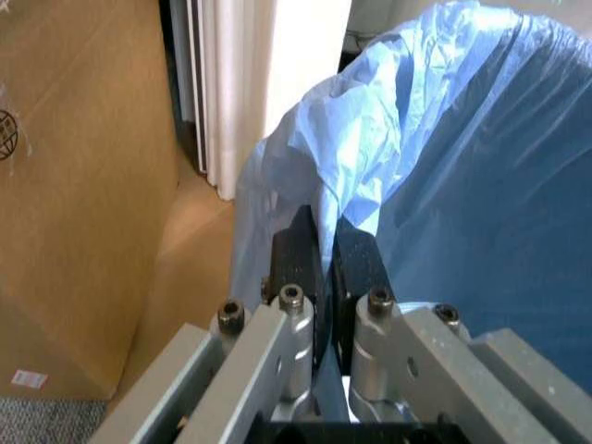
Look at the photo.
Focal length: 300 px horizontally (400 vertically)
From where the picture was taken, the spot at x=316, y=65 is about 42.9cm away.
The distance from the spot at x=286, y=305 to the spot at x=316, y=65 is 39.1cm.
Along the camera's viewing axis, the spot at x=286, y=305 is 8.8cm out.
